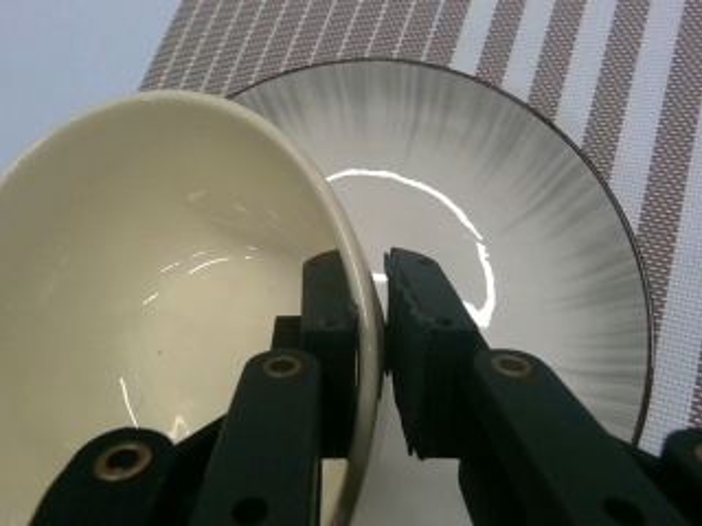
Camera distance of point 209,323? 145 mm
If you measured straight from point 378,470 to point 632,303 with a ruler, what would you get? 88 mm
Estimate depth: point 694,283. 157 mm
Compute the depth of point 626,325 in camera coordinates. 132 mm
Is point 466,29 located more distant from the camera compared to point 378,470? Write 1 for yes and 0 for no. 1
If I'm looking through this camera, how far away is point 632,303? 132 mm
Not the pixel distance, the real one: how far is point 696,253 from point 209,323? 158 mm
